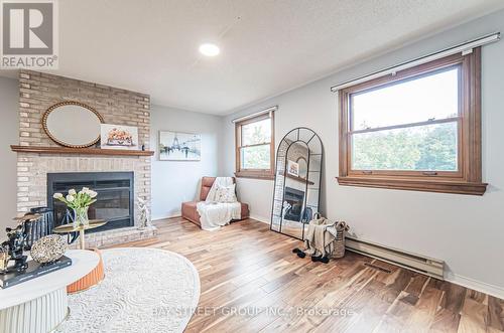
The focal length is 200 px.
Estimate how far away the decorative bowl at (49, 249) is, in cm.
149.3
